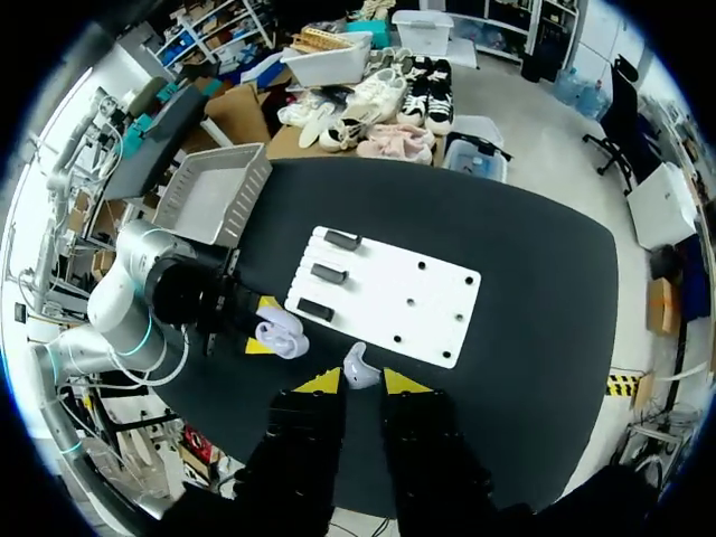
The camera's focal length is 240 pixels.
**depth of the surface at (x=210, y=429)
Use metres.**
About 0.380 m.

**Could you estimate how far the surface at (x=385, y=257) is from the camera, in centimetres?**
The camera is 38.2 cm from the surface at (x=385, y=257).

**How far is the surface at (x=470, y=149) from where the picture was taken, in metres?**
I'd say 1.004 m.

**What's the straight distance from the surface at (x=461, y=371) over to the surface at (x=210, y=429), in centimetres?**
Approximately 54.5 cm.

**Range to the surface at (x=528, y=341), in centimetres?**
31.6 cm from the camera.

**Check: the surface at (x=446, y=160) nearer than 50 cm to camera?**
Nope.

